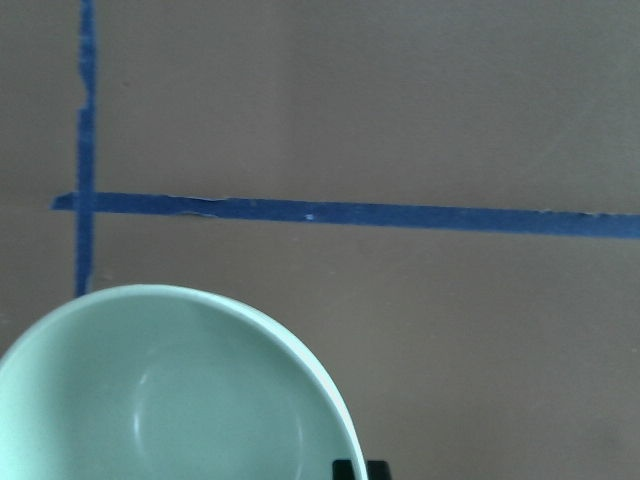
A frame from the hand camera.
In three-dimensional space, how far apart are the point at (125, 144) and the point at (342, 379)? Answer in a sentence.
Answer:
Between the point at (125, 144) and the point at (342, 379), the distance is 15.3 centimetres.
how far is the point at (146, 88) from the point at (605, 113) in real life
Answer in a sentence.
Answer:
The real-world distance between the point at (605, 113) and the point at (146, 88) is approximately 20.5 centimetres.
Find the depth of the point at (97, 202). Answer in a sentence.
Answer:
From the lens, the point at (97, 202) is about 22.9 centimetres away.
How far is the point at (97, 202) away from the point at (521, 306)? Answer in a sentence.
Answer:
The real-world distance between the point at (97, 202) and the point at (521, 306) is approximately 20.4 centimetres.
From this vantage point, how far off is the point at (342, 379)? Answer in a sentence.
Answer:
The distance between the lens and the point at (342, 379) is 21.0 centimetres.
